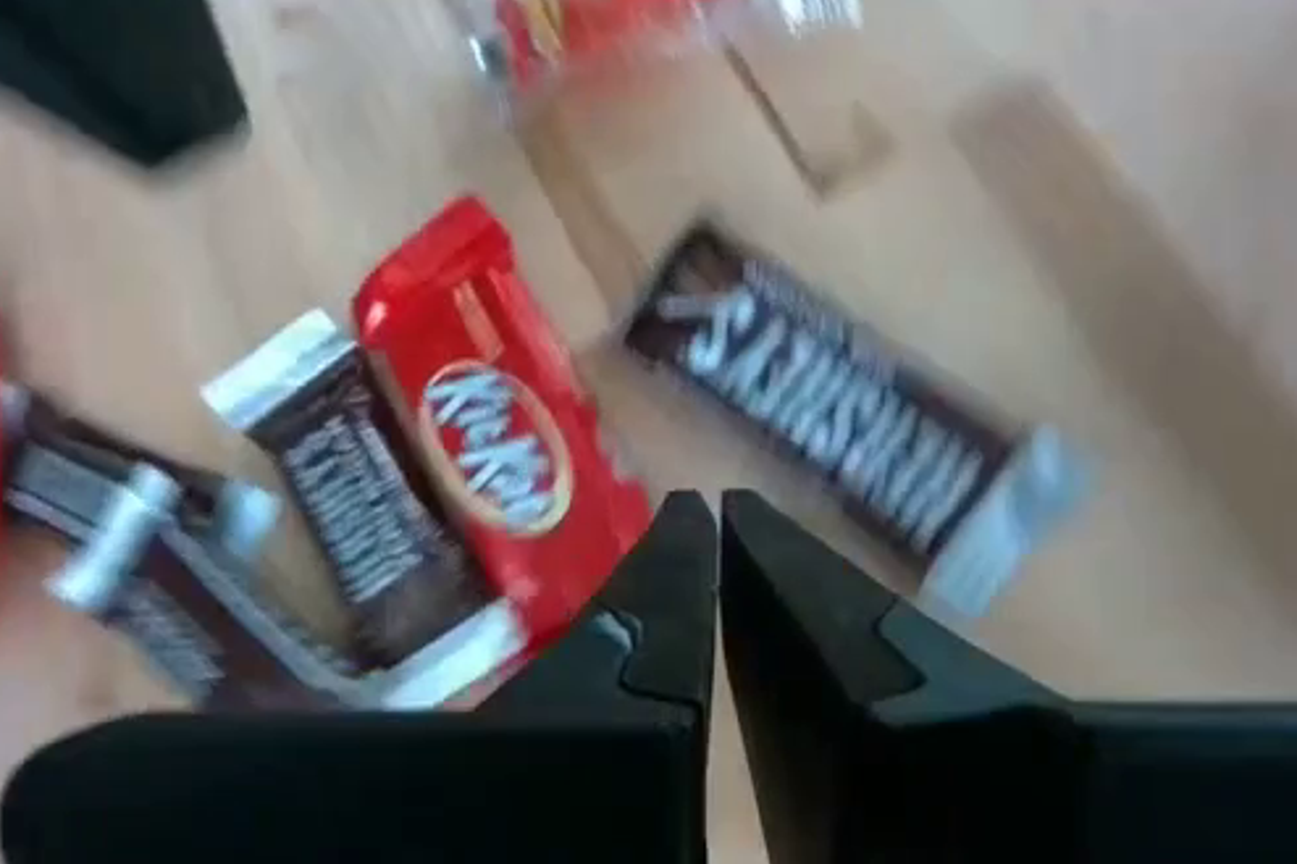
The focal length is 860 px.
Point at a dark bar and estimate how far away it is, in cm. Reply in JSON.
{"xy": [836, 424], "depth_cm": 14.3}
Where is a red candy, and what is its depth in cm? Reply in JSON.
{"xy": [492, 437], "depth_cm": 15.5}
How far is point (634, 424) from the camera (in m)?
0.158
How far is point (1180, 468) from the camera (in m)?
0.133
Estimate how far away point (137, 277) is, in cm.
19.6
